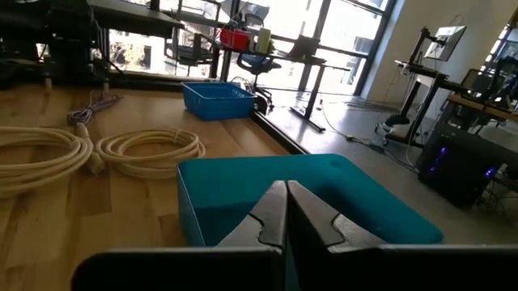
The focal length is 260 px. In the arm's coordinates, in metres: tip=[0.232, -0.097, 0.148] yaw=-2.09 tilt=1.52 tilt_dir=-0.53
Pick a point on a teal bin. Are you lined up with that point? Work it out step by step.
Teal bin: at (223, 184)
Where the gripper would land, going straight down: below the picture
Offset right in the picture ≈ -0.038 m
Offset up in the picture ≈ 0.185 m
Picture right, in the arm's axes = (cos(yaw), sin(yaw)) = (cos(-2.09), sin(-2.09)) = (-0.496, -0.868)
Picture up, in the arm's axes = (-sin(yaw), cos(yaw)) = (0.868, -0.496)
Move = offset right · picture right + offset up · picture up = -0.038 · (-0.496, -0.868) + 0.185 · (0.868, -0.496) = (0.179, -0.059) m
Target = tip + move = (0.232, -0.097) + (0.179, -0.059) = (0.411, -0.156) m
Distance to move = √(0.179² + (-0.059)²) = 0.188 m
Lined up (within 0.02 m)? 0.188 ≥ 0.02, so no
